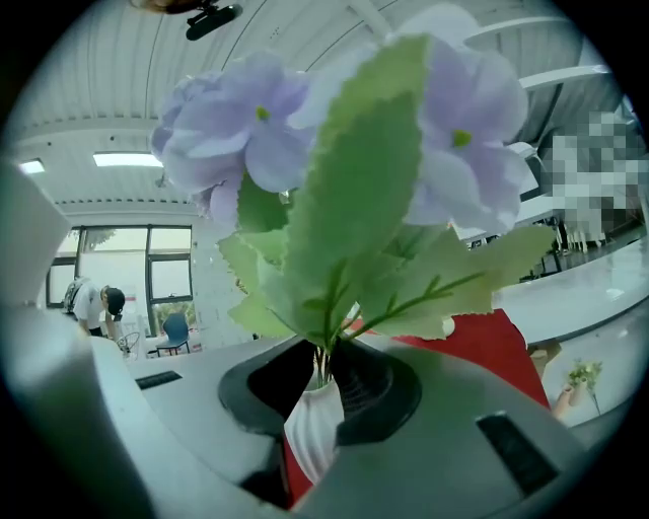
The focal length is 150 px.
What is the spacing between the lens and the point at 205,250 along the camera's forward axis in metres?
2.213

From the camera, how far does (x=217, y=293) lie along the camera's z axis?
7.291ft

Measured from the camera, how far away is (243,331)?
7.727 feet

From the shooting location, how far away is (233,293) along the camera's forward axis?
240.2 centimetres

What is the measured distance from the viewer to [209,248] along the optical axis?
226.2 cm

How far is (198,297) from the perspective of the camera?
200.5cm

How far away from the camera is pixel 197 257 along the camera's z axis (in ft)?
6.905

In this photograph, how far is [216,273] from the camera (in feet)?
7.465
